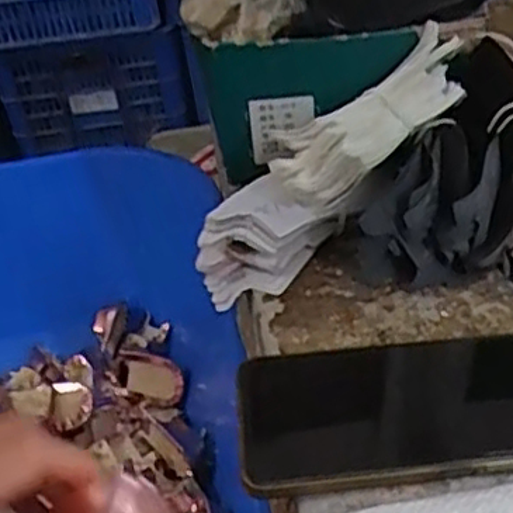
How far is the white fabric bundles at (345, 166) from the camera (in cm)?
46.7
